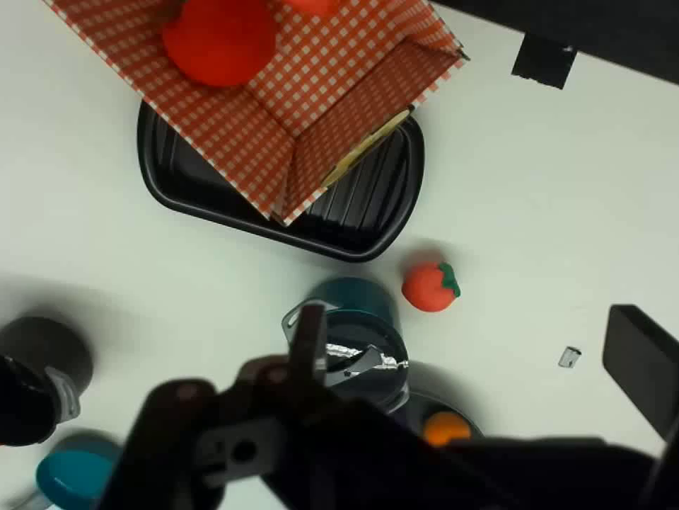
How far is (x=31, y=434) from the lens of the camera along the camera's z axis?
56.9 centimetres

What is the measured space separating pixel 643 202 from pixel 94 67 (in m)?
0.535

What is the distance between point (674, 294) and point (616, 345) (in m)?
0.477

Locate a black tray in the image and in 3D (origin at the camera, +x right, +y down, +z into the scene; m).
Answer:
(152, 170), at (-0.172, -0.078, 0.488)

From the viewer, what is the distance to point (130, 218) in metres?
0.538

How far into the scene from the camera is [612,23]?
113.9cm

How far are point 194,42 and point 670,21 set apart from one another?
1.200 meters

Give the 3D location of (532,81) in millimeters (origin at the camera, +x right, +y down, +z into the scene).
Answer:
(174, -157, 461)

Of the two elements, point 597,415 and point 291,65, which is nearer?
point 291,65

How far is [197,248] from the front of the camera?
548 mm

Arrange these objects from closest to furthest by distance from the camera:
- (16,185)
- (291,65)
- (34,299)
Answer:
(291,65), (16,185), (34,299)

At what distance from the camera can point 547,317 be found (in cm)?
55.7

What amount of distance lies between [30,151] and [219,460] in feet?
1.660

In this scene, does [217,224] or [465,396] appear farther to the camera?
[465,396]

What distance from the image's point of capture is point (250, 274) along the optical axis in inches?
21.94

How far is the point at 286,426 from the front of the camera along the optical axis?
0.337 ft

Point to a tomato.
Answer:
(431, 287)

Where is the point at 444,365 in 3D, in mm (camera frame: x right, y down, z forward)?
(121, 127, 591)

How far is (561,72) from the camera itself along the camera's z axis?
45.6 cm
